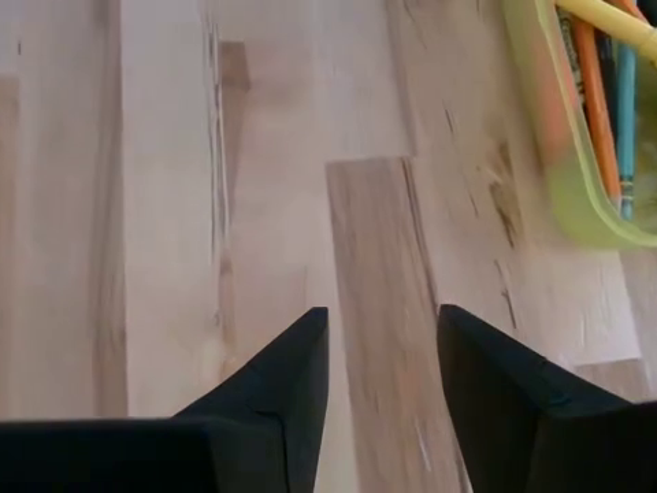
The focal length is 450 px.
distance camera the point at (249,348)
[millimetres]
182 mm

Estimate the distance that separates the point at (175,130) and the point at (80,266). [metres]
0.070 m

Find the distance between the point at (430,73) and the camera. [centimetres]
21.1 cm

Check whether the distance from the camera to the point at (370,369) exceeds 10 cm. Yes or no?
Yes

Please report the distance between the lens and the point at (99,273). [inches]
7.2 in

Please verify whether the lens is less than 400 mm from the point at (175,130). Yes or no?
Yes

